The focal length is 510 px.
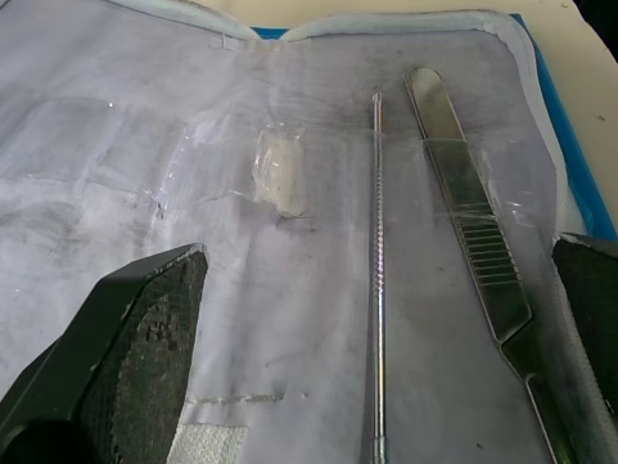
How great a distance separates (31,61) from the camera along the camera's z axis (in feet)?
0.488

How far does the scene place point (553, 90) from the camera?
13.2 cm

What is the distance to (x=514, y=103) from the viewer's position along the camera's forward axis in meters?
0.128

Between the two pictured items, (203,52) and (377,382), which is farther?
(203,52)

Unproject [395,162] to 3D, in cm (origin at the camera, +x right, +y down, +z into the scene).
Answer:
(2.0, -1.6, 11.8)

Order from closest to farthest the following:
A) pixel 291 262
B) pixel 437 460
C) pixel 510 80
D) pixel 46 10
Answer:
1. pixel 437 460
2. pixel 291 262
3. pixel 510 80
4. pixel 46 10

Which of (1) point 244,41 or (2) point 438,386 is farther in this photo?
(1) point 244,41

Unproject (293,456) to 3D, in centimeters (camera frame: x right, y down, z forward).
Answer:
(-0.2, 3.5, 8.1)

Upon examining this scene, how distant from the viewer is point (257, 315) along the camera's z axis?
0.098 metres

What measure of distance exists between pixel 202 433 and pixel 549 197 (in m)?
0.082

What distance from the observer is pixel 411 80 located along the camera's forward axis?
137mm

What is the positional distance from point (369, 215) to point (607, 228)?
48 mm

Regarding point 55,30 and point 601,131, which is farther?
point 55,30

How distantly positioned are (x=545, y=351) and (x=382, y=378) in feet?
0.095

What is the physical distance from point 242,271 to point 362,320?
0.027 meters

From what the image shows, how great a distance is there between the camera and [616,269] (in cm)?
7.4

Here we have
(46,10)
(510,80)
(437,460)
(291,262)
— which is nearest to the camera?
(437,460)

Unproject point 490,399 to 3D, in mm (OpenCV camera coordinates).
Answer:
(30, 27, 83)

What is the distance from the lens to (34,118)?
130mm

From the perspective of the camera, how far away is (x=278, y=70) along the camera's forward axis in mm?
143

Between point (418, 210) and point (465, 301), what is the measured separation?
0.024 metres

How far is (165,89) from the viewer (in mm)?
141

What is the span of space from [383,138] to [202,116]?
0.048 meters
